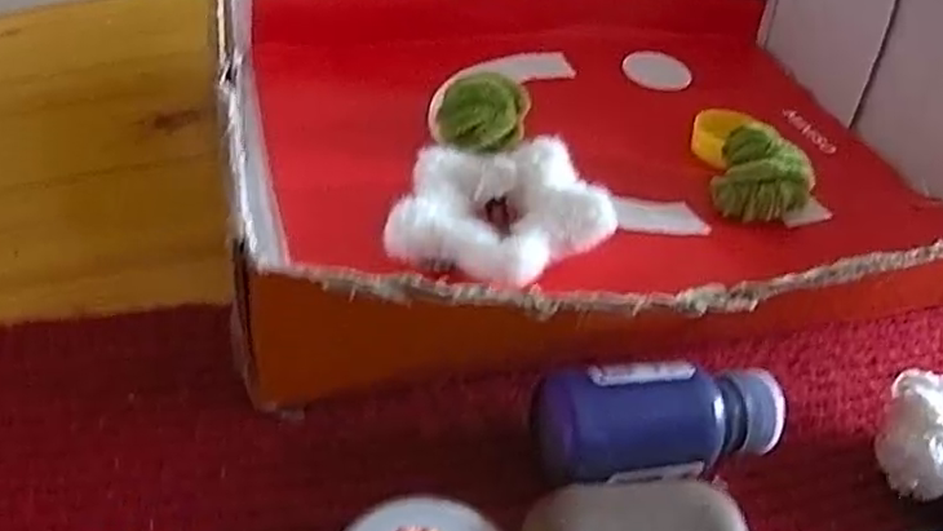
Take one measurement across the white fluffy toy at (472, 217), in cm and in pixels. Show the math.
Physical size ≈ 6.3 cm
Edges: (385, 225), (614, 205)
Size in the image = √((614 - 385)² + (225 - 205)²) = 230 px
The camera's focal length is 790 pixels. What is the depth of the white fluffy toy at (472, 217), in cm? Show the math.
Distance = focal length × physical size / size in the image = 790 × 6.3 / 230 = 21.6 cm
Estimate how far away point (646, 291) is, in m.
0.221
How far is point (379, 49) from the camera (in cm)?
32.0
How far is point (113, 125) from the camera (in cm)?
27.8
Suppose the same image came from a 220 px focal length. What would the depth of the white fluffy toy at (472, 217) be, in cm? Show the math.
Distance = focal length × physical size / size in the image = 220 × 6.3 / 230 = 6.0 cm
